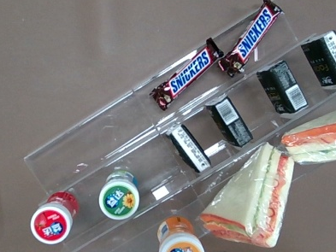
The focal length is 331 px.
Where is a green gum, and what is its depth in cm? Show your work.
Pixel: (120, 198)
Opposite edges: (99, 195), (138, 195)
Size in pixels = 138 − 99 = 39 px
Real size ≈ 5.4 cm
Depth = focal length × real size ÷ size in pixels = 331 × 5.4 ÷ 39 = 45.8 cm
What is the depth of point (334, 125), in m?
0.41
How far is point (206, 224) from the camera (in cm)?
45.7
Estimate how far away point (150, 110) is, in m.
0.60
